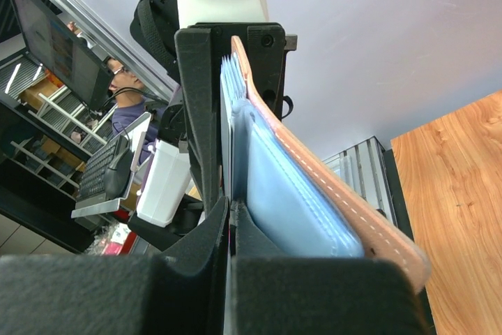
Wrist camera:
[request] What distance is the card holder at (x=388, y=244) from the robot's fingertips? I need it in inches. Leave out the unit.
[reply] 3.6
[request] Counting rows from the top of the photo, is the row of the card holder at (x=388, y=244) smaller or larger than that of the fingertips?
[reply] larger
